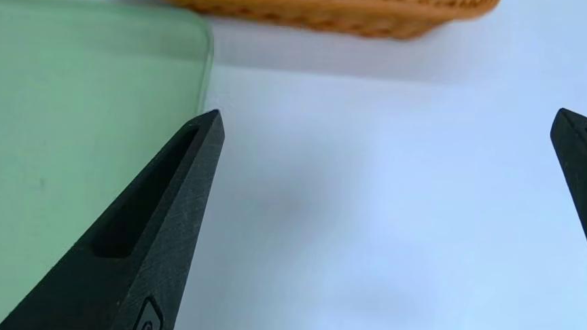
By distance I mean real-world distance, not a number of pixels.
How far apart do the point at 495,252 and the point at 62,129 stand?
0.344 m

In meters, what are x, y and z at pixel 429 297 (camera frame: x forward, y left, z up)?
(0.314, -0.098, -0.096)

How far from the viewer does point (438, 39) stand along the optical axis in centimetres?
37.6

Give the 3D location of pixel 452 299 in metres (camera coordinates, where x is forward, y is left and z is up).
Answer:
(0.313, -0.115, -0.098)

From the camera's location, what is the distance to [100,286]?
2.87 inches

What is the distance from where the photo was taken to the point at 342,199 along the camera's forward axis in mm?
338

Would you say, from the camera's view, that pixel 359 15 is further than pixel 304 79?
No

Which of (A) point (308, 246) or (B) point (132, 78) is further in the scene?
(B) point (132, 78)

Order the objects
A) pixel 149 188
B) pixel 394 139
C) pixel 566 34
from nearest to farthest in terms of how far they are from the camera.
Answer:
pixel 149 188
pixel 394 139
pixel 566 34

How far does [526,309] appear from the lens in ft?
1.013

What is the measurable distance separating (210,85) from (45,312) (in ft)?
1.025

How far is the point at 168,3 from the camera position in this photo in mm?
389

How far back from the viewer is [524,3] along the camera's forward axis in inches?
15.23

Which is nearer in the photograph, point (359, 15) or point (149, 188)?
point (149, 188)

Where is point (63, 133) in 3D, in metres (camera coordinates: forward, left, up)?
(0.358, 0.174, 0.025)

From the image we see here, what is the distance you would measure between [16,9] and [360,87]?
0.295 m

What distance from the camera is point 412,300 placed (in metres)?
0.314

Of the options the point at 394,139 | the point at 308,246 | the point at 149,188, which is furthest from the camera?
the point at 394,139

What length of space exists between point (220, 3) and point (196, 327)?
0.238 m

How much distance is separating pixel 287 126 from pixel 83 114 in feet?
0.519

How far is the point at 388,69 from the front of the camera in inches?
14.52

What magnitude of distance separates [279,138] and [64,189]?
161 millimetres

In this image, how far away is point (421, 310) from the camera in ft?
1.024
